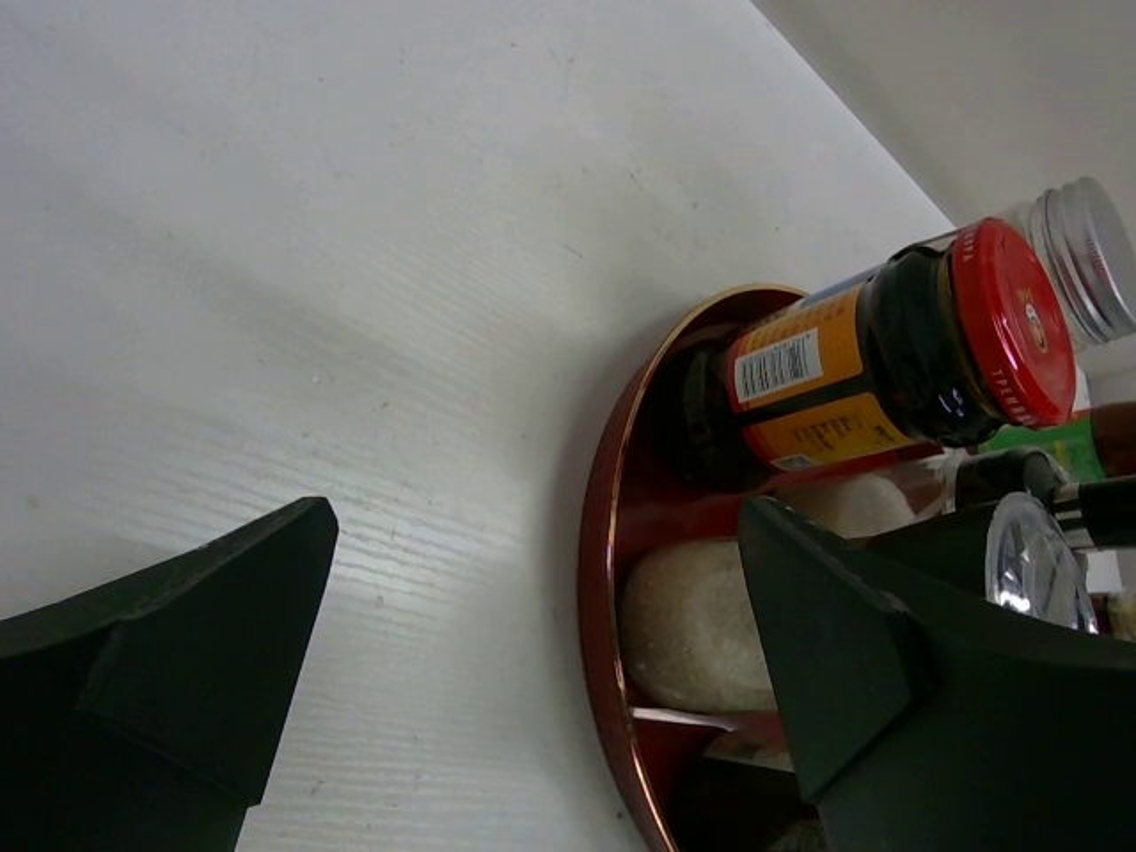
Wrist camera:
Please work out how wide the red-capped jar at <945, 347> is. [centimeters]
I'd estimate 6.1 cm.
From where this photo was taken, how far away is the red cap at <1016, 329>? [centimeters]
Somewhere near 19.2 cm.
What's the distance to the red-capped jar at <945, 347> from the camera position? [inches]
7.8 in.
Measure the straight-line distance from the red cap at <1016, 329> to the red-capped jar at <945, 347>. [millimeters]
Straight line: 18 mm.
